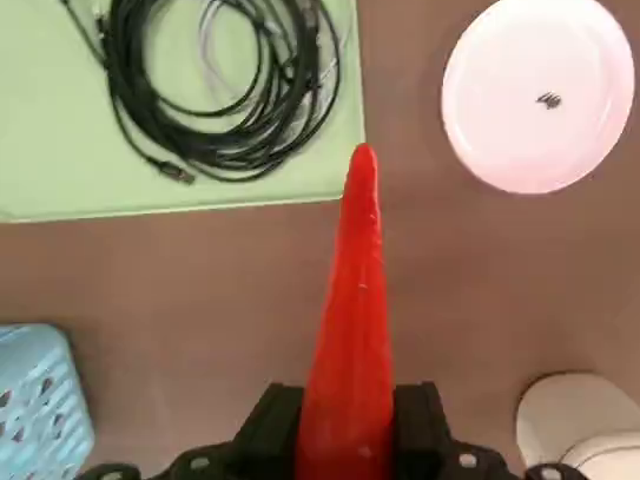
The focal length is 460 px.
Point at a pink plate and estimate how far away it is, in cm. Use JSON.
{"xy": [538, 84], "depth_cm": 43.7}
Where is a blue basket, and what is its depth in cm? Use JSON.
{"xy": [45, 423], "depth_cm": 42.8}
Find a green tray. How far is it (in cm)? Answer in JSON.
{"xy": [68, 166], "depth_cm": 43.5}
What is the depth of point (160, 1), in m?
0.40
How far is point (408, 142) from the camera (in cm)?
44.9
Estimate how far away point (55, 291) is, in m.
0.47
